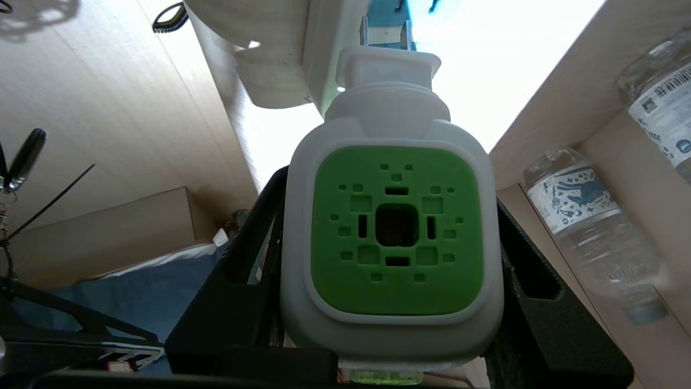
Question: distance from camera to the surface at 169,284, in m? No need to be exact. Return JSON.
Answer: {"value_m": 1.25}

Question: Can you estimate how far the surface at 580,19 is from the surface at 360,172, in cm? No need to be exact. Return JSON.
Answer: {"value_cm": 20}

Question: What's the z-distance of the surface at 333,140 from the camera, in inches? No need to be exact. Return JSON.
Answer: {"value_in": 3}

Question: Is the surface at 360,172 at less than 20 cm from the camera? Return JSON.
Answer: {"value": true}

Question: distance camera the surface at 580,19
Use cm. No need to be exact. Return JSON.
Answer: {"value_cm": 20}

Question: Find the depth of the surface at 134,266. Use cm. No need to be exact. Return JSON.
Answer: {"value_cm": 128}

